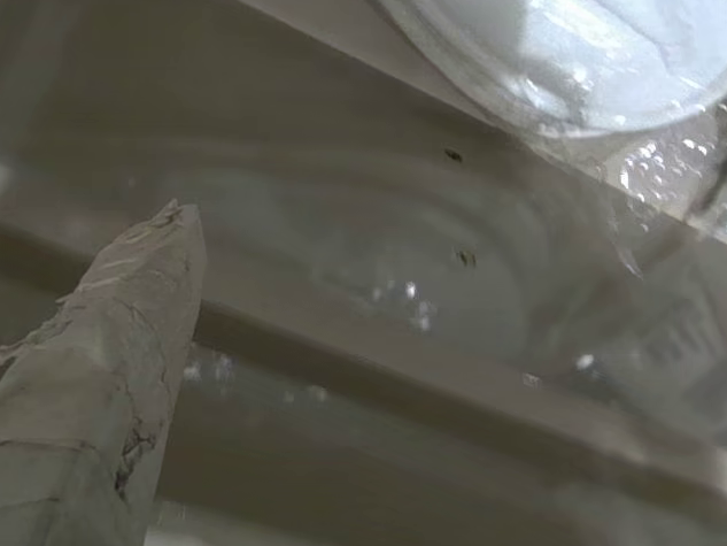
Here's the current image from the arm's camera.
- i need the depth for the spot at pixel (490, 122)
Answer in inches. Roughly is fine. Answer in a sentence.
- From the lens, the spot at pixel (490, 122) is about 11 inches away.
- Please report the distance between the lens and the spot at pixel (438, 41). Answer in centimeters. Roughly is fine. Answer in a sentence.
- The spot at pixel (438, 41) lies at roughly 26 centimeters from the camera.
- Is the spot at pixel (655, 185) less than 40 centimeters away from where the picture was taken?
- yes
